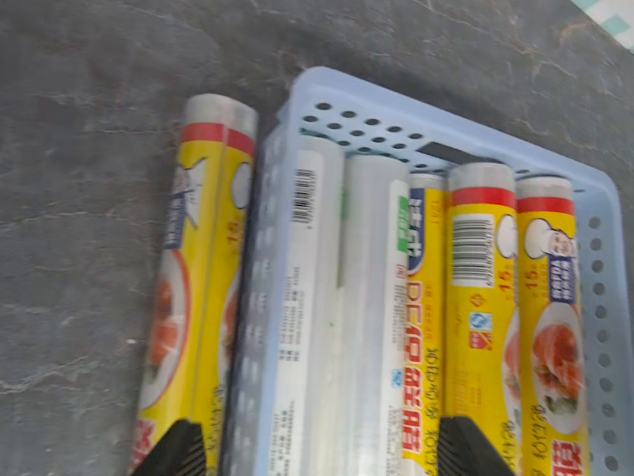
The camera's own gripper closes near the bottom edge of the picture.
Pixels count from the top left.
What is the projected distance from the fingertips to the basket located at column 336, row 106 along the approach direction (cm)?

Approximately 15.0 cm

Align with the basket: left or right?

Right

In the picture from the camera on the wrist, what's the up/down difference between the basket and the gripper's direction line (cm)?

Up by 3.3 cm

